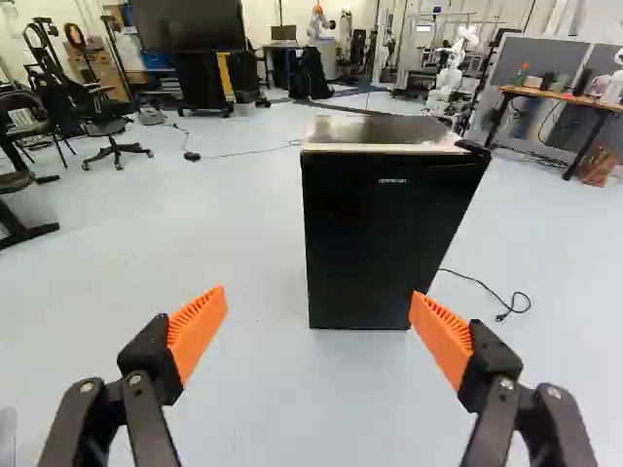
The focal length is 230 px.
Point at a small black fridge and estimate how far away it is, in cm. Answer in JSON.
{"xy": [390, 180], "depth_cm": 58.8}
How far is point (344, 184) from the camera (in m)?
0.600
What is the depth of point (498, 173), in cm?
240.1
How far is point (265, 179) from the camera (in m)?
2.187
